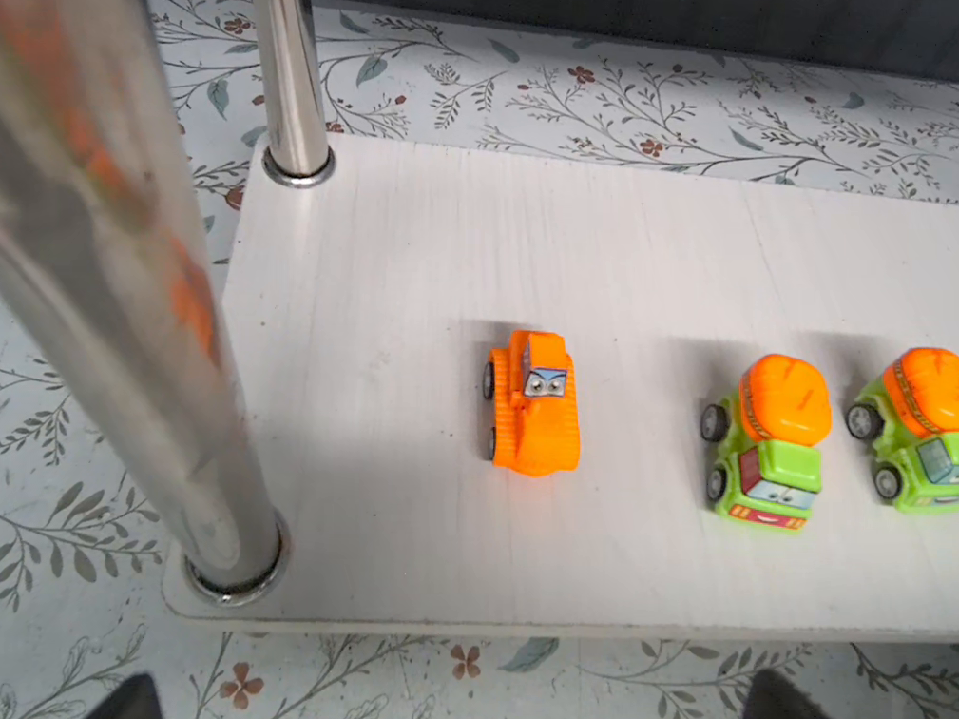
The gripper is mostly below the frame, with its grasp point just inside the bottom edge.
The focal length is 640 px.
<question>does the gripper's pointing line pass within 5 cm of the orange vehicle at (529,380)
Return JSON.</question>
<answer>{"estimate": true}</answer>
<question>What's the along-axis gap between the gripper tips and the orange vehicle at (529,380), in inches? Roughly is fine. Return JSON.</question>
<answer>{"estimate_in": 5}</answer>
